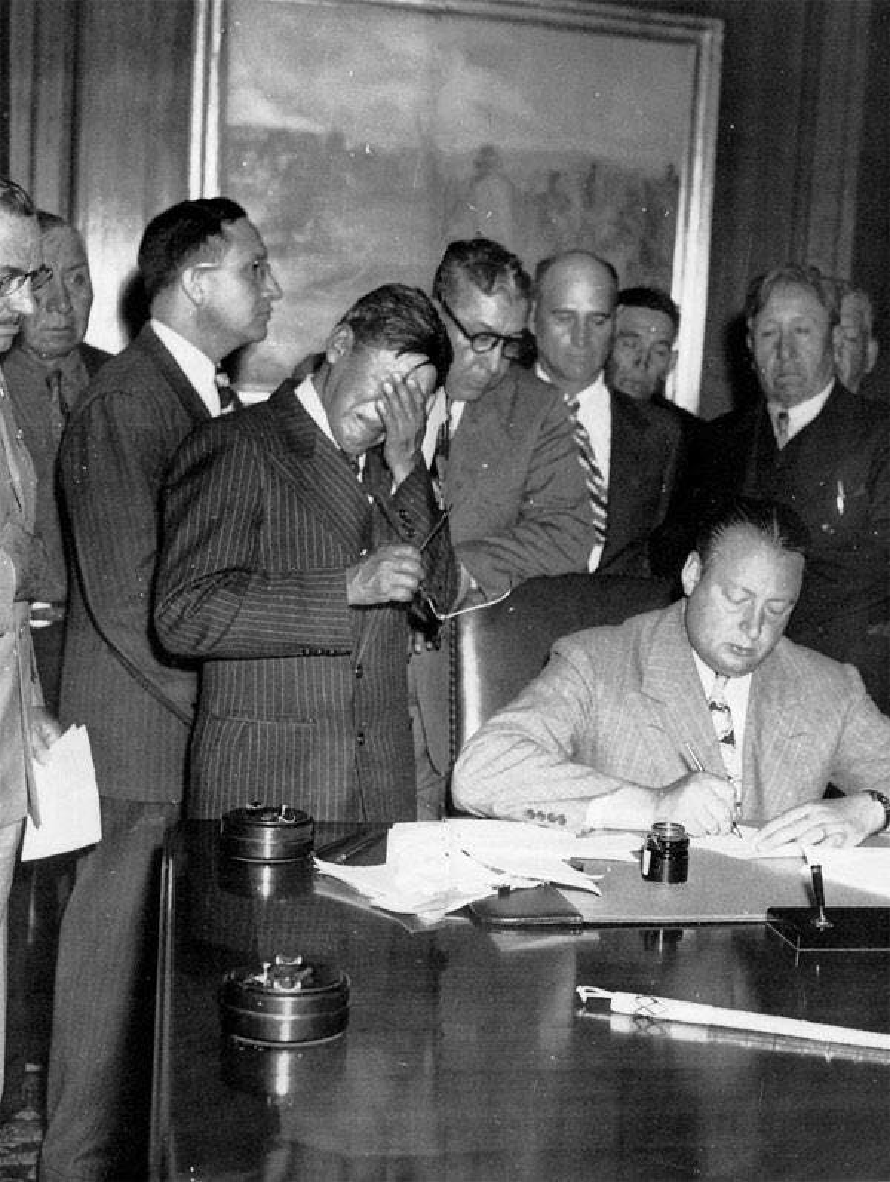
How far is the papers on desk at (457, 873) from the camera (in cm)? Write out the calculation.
Edges: (316, 861), (599, 894)
True size ≈ 37.6 cm
Size in the image = √((599 − 316)² + (894 − 861)²) = 285 px
Focal length ≈ 1570 px
Distance from the camera = focal length × true size ÷ size in the image = 1570 × 37.6 ÷ 285 = 207.1 cm
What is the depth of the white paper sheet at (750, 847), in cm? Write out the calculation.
Edges: (694, 838), (803, 856)
True size ≈ 16.3 cm
Size in the image = √((803 − 694)² + (856 − 838)²) = 110 px
Distance from the camera = focal length × true size ÷ size in the image = 1570 × 16.3 ÷ 110 = 232.6 cm
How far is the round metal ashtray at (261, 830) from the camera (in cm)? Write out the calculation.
Edges: (219, 832), (314, 835)
True size ≈ 12.7 cm
Size in the image = √((314 − 219)² + (835 − 832)²) = 95 px
Distance from the camera = focal length × true size ÷ size in the image = 1570 × 12.7 ÷ 95 = 209.9 cm
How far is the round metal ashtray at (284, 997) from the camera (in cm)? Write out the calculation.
Edges: (219, 1002), (350, 1002)
True size ≈ 11.9 cm
Size in the image = 350 − 219 = 131 px
Distance from the camera = focal length × true size ÷ size in the image = 1570 × 11.9 ÷ 131 = 142.6 cm
